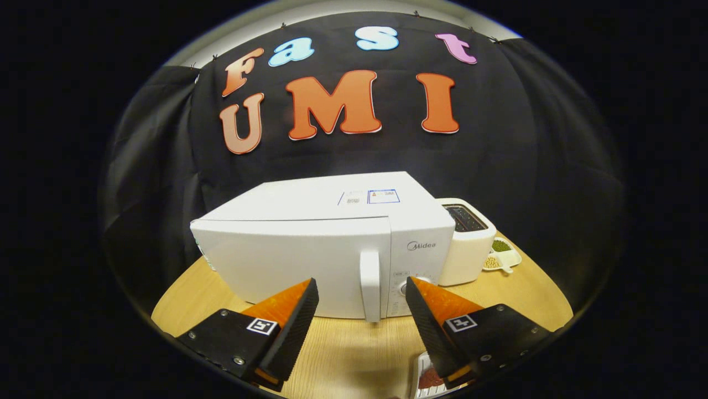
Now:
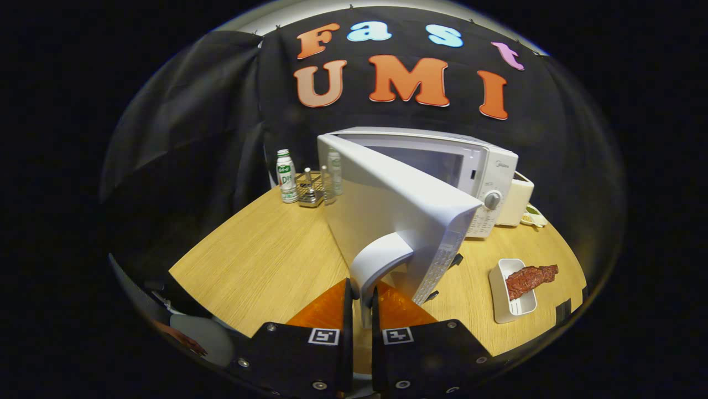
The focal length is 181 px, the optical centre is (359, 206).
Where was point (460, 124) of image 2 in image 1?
[400, 151]
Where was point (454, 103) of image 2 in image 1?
[389, 124]
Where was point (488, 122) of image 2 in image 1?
[435, 139]
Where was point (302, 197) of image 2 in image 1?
hidden
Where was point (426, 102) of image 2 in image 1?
[353, 131]
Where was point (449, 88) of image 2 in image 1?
[381, 106]
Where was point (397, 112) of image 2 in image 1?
[322, 148]
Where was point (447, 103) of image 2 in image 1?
[378, 126]
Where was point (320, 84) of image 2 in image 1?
[242, 125]
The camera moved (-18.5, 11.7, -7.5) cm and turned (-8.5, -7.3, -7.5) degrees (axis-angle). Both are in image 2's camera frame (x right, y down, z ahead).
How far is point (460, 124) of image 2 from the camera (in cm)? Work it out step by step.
Match in image 1: (400, 151)
Lens distortion: too large to triangulate
Depth by eye: about 60.7 cm
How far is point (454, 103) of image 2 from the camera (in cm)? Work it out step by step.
Match in image 1: (389, 124)
Lens distortion: too large to triangulate
Depth by eye: about 56.1 cm
